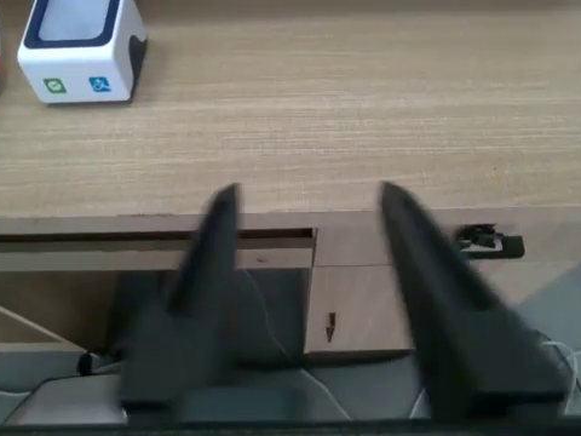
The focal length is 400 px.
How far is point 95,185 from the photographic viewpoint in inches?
14.14

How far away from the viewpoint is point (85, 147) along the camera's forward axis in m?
0.38

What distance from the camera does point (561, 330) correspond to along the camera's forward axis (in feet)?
3.52

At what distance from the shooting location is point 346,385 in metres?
1.08

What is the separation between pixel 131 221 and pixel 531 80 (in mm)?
456

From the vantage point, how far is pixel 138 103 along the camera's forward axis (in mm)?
419

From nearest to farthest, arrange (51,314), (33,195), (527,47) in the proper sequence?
1. (33,195)
2. (527,47)
3. (51,314)

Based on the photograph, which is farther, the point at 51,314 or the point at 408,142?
the point at 51,314

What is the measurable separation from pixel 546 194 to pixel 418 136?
0.13 metres

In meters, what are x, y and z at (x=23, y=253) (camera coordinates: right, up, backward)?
(-0.290, -0.039, -0.418)

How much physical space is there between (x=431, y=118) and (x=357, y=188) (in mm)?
127

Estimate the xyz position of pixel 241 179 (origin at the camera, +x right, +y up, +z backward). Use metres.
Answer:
(-0.046, 0.036, -0.373)

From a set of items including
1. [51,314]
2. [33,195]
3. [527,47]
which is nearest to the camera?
[33,195]

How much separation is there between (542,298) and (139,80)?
1.17 m

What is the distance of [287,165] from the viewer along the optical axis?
0.39 meters

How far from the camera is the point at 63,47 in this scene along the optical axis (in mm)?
368

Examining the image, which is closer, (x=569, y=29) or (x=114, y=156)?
(x=114, y=156)

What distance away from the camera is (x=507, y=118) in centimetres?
42.7

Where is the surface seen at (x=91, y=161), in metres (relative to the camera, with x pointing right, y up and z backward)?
(-0.191, 0.054, -0.372)

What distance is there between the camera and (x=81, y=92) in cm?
39.2

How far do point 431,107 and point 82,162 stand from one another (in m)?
0.36

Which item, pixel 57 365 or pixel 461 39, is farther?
pixel 57 365

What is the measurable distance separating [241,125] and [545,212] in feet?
1.00
